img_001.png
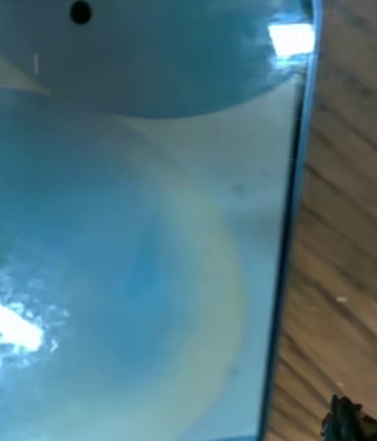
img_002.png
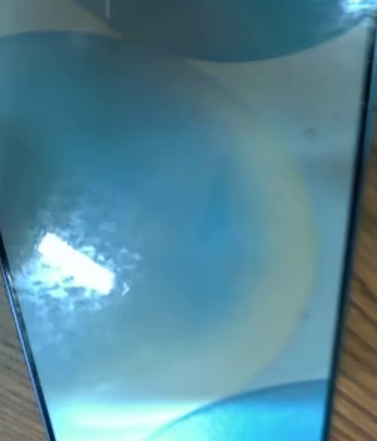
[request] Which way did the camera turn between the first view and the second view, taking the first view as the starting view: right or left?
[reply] left
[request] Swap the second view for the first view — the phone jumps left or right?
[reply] left
